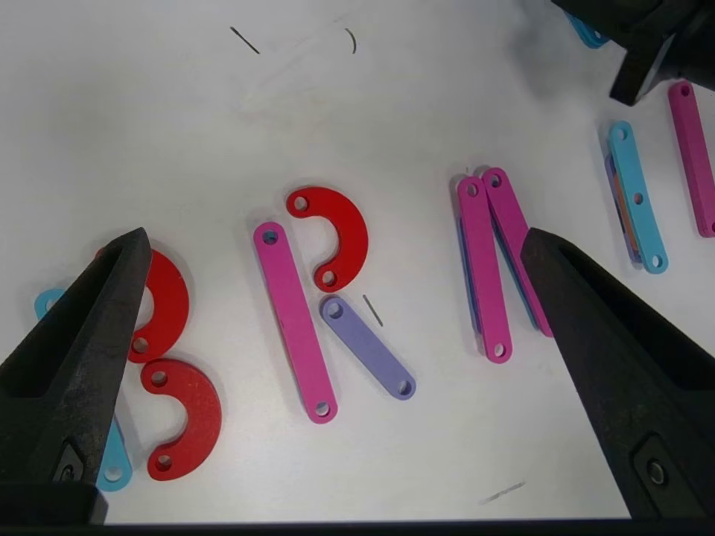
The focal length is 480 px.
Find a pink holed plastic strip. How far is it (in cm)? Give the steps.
Location: (272, 244)
Edge pixels: (265, 224), (326, 421)
Span in pixels = sqrt((326 - 265)^2 + (421 - 224)^2) = 206 px
Physical span: about 13.2 cm
Distance = focal length * physical span / span in pixels = 480 * 13.2 / 206 = 30.8 cm
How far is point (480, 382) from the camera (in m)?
0.340
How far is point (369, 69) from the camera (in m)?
0.321
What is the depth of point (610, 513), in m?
0.365
